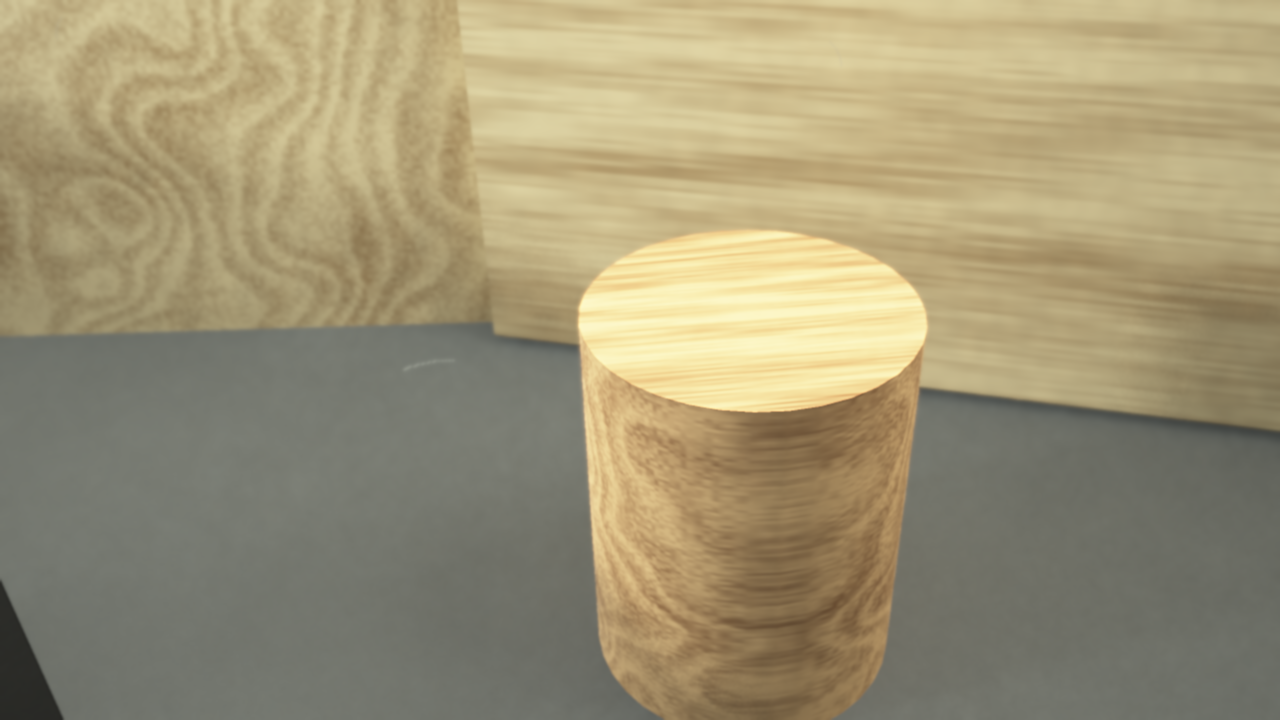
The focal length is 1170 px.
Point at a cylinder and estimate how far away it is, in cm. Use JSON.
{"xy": [748, 469], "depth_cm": 16.9}
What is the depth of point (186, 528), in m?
0.251
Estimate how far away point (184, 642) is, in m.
0.224
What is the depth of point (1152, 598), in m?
0.227
